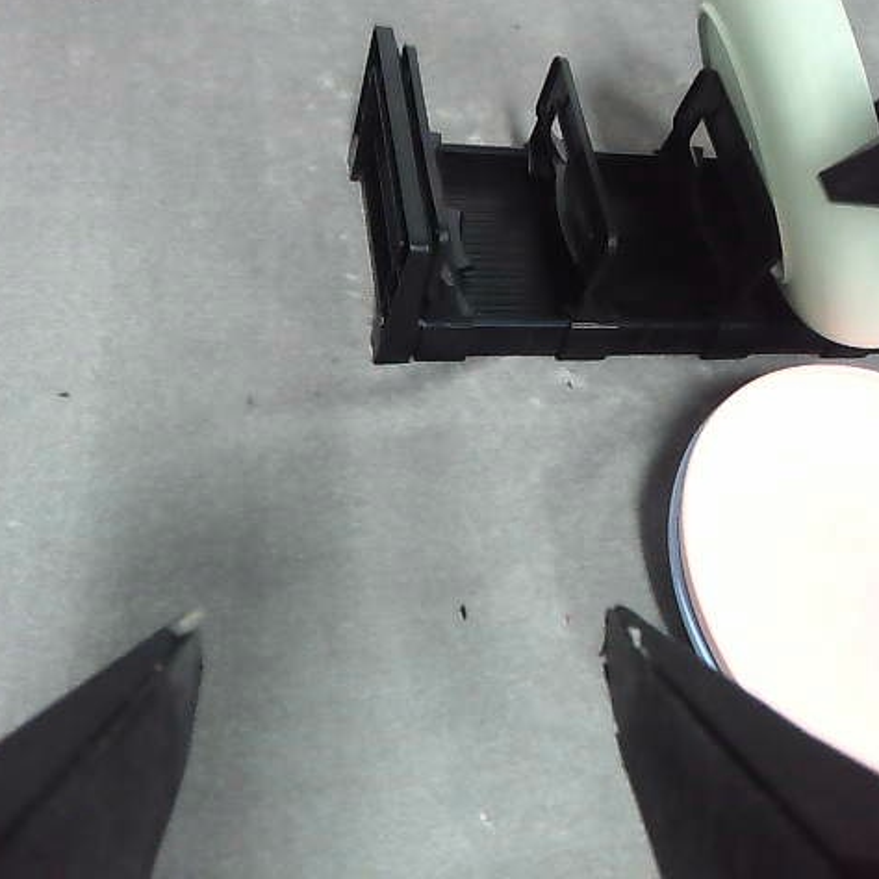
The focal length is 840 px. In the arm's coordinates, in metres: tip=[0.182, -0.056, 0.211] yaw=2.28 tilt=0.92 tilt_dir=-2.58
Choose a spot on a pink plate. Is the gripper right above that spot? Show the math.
Pink plate: pixel (837, 547)
Going straight down, the gripper lands at: (308, 814)
Offset right in the image ≈ 0.226 m
Offset up in the image ≈ 0.109 m
Image right, in the arm's axes = (cos(yaw), sin(yaw)) = (cos(2.28), sin(2.28)) = (-0.651, 0.759)
Image up, in the arm's axes = (-sin(yaw), cos(yaw)) = (-0.759, -0.651)
Move = offset right × image right + offset up × image up = 0.226 × (-0.651, 0.759) + 0.109 × (-0.759, -0.651) = (-0.230, 0.101) m
New position = tip + move = (0.182, -0.056) + (-0.230, 0.101) = (-0.048, 0.045) m
Distance to move = √((-0.230)² + 0.101²) = 0.251 m
Lined up (within 0.02 m)? 0.251 ≥ 0.02, so no
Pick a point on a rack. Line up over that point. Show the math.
Rack: pixel (540, 249)
Going straight down, the gripper lands at: (308, 814)
Offset right in the image ≈ 0.100 m
Offset up in the image ≈ 0.254 m
Image right, in the arm's axes = (cos(yaw), sin(yaw)) = (cos(2.28), sin(2.28)) = (-0.651, 0.759)
Image up, in the arm's axes = (-sin(yaw), cos(yaw)) = (-0.759, -0.651)
Move = offset right × image right + offset up × image up = 0.100 × (-0.651, 0.759) + 0.254 × (-0.759, -0.651) = (-0.258, -0.089) m
New position = tip + move = (0.182, -0.056) + (-0.258, -0.089) = (-0.076, -0.145) m
Distance to move = √((-0.258)² + (-0.089)²) = 0.273 m
Lined up already (within 0.02 m)? 0.273 ≥ 0.02, so no
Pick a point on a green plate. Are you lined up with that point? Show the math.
Green plate: pixel (809, 156)
Going straight down, the gripper lands at: (308, 814)
Offset right in the image ≈ 0.151 m
Offset up in the image ≈ 0.192 m
Image right, in the arm's axes = (cos(yaw), sin(yaw)) = (cos(2.28), sin(2.28)) = (-0.651, 0.759)
Image up, in the arm's axes = (-sin(yaw), cos(yaw)) = (-0.759, -0.651)
Move = offset right × image right + offset up × image up = 0.151 × (-0.651, 0.759) + 0.192 × (-0.759, -0.651) = (-0.244, -0.010) m
New position = tip + move = (0.182, -0.056) + (-0.244, -0.010) = (-0.062, -0.066) m
Distance to move = √((-0.244)² + (-0.010)²) = 0.244 m
Lined up (within 0.02 m)? 0.244 ≥ 0.02, so no
